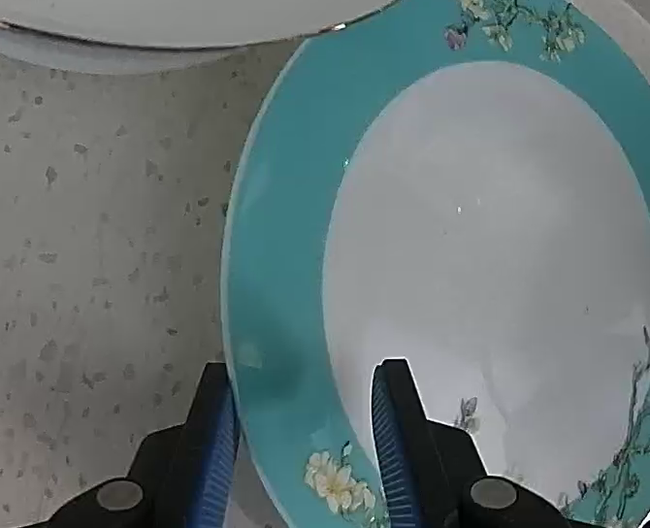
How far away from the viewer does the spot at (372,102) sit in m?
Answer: Relative to the camera, the spot at (372,102) sits at a depth of 0.15 meters.
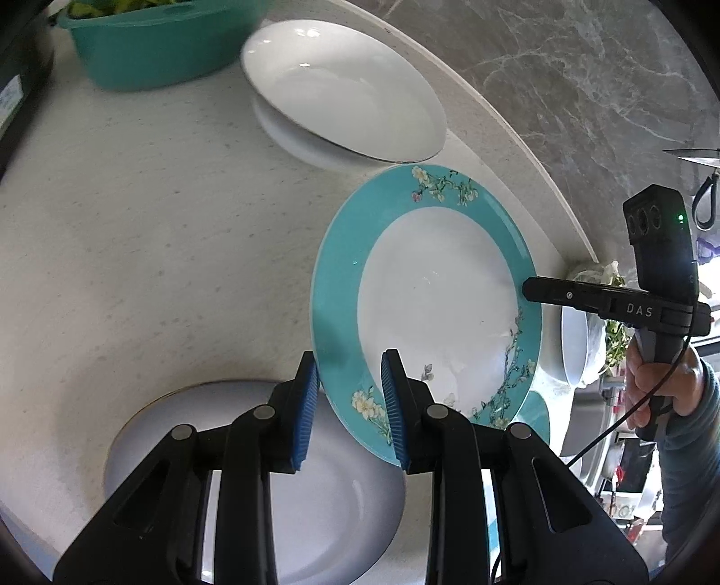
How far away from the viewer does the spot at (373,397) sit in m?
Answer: Relative to the camera, the spot at (373,397) sits at a depth of 0.14 meters.
